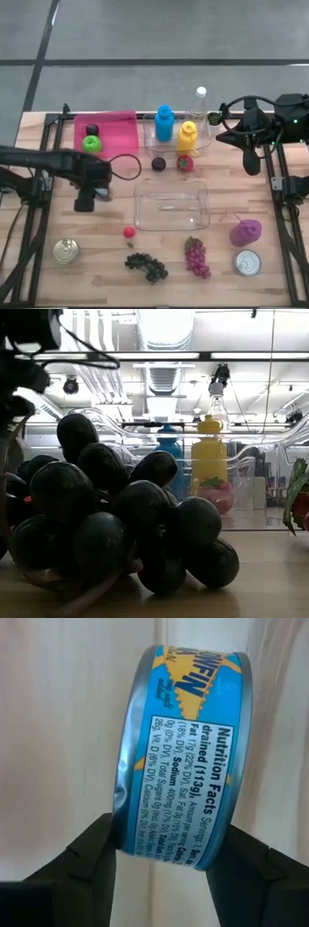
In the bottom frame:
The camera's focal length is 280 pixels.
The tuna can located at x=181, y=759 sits 4 centimeters from the gripper's fingertips.
